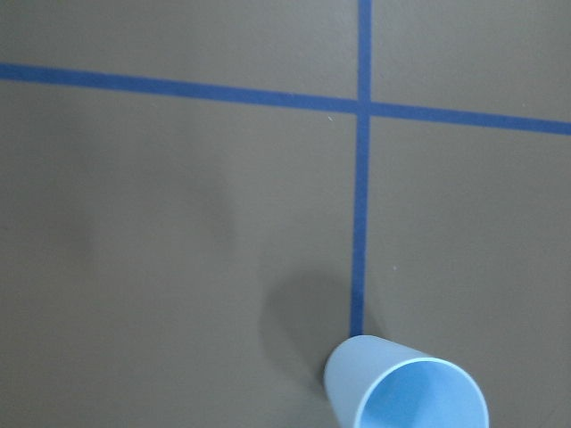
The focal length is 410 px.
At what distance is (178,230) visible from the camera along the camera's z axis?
27.0 centimetres

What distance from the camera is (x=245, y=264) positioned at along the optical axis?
0.279 meters

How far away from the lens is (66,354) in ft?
0.850

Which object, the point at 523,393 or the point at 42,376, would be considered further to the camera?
the point at 523,393

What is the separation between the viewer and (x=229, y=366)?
0.278 meters

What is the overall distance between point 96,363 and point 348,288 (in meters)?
0.172

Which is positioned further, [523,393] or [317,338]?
[523,393]

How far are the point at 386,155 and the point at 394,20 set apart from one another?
96 millimetres

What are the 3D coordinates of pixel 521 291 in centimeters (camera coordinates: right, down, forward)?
(18.2, 5.8, 31.8)

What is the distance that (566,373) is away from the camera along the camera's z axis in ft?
1.073

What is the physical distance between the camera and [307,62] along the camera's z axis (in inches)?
11.18

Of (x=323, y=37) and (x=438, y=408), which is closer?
(x=438, y=408)

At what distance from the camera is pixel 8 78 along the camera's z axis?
0.250 metres

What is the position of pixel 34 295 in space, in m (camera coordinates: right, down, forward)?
(-0.155, 0.049, 0.255)

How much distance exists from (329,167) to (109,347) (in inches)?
7.36

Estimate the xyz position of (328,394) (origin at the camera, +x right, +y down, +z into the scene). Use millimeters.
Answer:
(28, 116, 268)

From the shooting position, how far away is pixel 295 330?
0.939ft

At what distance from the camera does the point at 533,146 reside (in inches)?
12.51

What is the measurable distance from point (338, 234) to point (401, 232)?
4.7 cm

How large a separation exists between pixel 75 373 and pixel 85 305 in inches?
1.70

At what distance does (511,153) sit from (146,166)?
10.47 inches
